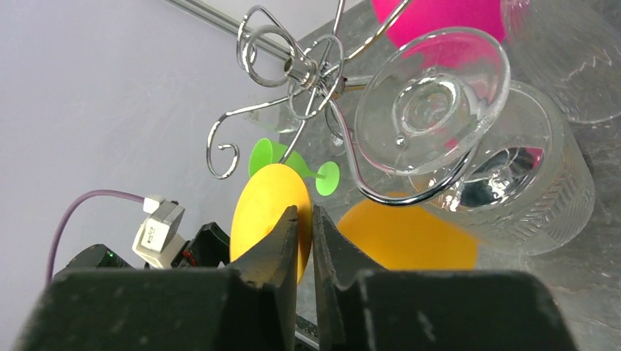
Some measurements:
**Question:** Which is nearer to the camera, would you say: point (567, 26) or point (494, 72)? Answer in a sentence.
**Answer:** It's point (494, 72).

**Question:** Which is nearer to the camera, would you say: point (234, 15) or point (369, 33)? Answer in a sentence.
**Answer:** It's point (369, 33).

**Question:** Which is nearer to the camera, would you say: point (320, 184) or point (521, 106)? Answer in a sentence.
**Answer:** It's point (521, 106).

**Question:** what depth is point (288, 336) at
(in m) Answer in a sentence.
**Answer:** It's about 0.062 meters away.

